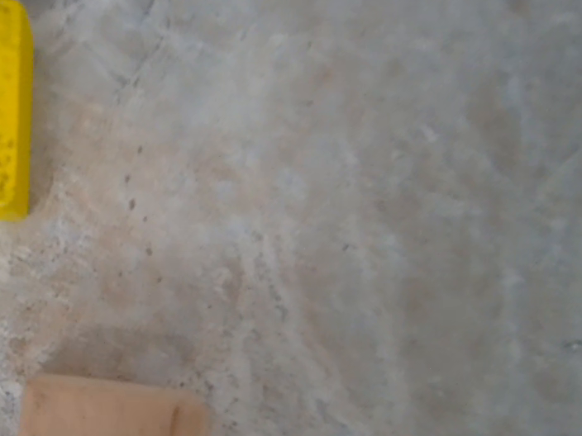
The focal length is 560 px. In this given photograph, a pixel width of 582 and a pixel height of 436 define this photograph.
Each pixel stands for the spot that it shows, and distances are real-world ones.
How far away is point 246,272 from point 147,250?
0.73 inches

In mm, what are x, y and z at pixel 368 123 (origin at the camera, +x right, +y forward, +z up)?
(12, 116, 15)

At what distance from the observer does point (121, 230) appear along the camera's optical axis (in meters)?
0.101

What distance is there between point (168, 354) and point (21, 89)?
5.0cm

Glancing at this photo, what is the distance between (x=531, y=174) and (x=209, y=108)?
58 mm

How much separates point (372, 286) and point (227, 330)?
0.088 feet

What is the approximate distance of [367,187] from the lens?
11.5cm

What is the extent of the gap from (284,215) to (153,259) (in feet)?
0.081

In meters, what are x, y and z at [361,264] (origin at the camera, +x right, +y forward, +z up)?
(0.012, 0.113, -0.008)

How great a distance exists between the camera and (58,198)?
9.7cm

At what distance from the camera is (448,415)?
11.5cm

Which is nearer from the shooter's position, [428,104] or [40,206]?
[40,206]

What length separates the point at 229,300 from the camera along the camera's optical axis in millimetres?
105

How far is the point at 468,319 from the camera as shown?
0.386ft

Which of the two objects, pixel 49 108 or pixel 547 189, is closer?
pixel 49 108

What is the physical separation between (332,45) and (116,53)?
3.8 cm

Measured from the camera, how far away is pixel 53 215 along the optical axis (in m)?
0.097

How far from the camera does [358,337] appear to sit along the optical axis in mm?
111

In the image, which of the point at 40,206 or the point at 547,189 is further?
the point at 547,189

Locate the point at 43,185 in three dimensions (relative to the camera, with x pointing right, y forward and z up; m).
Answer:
(-0.043, 0.096, 0.007)

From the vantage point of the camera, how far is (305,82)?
114 mm
